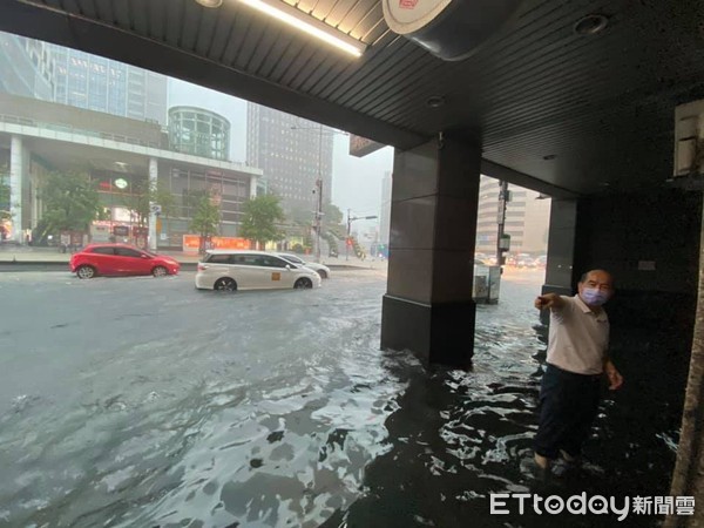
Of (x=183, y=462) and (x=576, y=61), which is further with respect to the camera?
(x=576, y=61)

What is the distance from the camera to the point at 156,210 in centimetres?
3045

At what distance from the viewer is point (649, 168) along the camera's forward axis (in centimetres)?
688

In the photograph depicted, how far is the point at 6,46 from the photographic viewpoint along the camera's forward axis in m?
38.2

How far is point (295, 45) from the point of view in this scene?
3387 mm

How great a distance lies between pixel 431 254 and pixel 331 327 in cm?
345

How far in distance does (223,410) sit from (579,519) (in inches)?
131

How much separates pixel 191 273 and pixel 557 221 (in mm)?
17710

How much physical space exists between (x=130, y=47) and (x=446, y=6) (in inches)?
130

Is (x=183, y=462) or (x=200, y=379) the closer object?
(x=183, y=462)

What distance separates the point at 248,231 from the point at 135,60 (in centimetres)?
3057

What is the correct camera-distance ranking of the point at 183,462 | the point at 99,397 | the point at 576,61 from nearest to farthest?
1. the point at 183,462
2. the point at 576,61
3. the point at 99,397

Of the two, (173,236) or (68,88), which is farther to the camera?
(68,88)

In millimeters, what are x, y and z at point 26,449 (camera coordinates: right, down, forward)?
(-2850, 1628, 2885)

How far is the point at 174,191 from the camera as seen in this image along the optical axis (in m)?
43.0

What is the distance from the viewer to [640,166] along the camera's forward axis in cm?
676

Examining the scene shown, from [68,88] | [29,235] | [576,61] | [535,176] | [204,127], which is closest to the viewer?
[576,61]

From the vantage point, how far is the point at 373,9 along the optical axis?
9.71 feet

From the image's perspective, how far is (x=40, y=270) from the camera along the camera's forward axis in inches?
675

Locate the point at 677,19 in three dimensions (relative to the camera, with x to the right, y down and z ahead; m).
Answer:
(2.61, -1.96, 2.64)

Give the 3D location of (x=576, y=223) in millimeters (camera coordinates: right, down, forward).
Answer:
(6956, -1253, 10203)

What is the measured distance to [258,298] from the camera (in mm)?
11203

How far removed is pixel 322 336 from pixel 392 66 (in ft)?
16.9
